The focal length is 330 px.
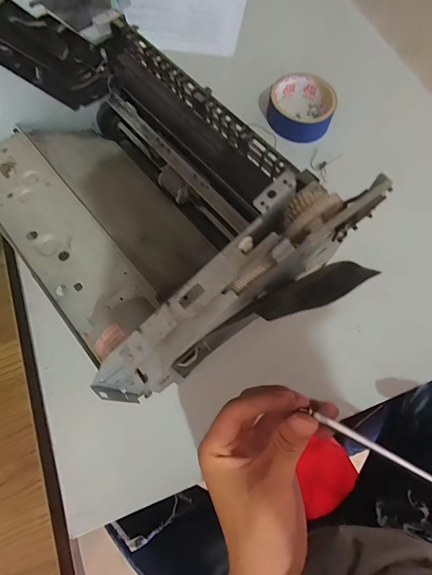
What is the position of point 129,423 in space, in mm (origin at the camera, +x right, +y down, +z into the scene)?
(-86, 136, 328)

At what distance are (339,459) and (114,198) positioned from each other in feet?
1.850

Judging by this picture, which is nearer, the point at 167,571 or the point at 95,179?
the point at 95,179

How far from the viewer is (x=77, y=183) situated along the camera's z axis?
1.056ft

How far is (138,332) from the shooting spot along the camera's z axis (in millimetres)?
180

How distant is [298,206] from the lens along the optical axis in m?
0.183

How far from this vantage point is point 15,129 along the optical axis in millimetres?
337

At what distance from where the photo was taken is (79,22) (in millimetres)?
308

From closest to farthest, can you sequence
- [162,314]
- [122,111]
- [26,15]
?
[162,314]
[26,15]
[122,111]

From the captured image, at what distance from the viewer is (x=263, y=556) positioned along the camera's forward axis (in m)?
0.198

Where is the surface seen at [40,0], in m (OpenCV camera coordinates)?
(-0.147, -0.241, 0.275)

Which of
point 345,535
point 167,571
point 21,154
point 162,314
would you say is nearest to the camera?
point 162,314

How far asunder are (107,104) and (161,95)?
0.338 feet

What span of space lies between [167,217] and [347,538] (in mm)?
444

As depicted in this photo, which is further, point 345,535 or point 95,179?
point 345,535

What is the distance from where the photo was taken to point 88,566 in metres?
0.894

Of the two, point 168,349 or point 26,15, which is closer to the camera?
point 168,349

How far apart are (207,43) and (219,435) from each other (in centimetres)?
55.5

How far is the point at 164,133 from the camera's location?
1.119 feet

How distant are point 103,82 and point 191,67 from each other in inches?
7.66

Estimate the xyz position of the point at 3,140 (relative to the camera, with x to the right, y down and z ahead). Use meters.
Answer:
(-0.217, -0.150, 0.336)

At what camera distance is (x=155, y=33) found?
519 millimetres

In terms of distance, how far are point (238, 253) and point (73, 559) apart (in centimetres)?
33.1
